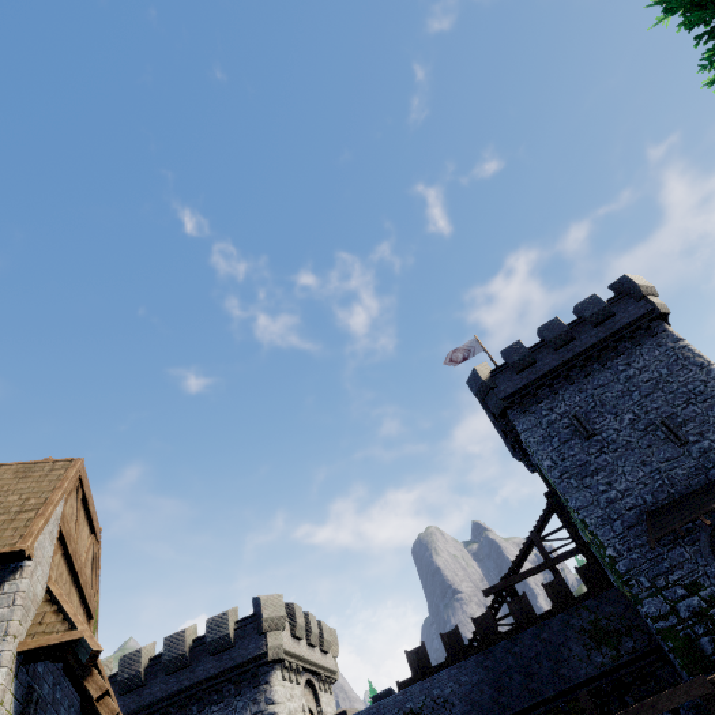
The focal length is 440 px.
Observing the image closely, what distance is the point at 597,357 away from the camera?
2359 cm

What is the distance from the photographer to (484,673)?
19.7 meters

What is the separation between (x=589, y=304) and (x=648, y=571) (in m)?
14.3

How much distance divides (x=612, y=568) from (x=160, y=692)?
77.7 feet

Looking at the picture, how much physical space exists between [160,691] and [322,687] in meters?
9.82

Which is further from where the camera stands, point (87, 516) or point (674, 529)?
point (674, 529)

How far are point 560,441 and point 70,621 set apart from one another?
2186 cm

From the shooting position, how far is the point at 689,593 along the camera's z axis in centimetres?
1642

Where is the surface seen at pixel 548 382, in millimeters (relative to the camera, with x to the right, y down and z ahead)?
(10990, 1462, 24212)

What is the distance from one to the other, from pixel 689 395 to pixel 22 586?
2536cm

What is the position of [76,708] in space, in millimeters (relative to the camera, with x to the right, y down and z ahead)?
(-5737, 7273, 9085)

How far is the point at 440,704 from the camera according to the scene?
19.7m

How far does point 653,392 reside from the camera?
21.3 meters

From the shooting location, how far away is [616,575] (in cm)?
1826

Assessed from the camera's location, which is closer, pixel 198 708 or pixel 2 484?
pixel 2 484

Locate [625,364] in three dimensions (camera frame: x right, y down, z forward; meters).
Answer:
(14.68, 0.43, 22.83)

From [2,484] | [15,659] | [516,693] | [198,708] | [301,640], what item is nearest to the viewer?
[15,659]

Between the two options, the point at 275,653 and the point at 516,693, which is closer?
the point at 516,693

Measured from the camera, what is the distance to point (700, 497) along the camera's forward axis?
17.7 metres

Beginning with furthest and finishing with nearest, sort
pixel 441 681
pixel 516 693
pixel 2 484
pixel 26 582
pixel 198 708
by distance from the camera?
pixel 198 708 → pixel 441 681 → pixel 516 693 → pixel 2 484 → pixel 26 582

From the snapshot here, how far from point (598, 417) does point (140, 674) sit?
27.9 m

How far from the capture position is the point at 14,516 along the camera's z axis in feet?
23.9

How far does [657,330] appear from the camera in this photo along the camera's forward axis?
75.4ft
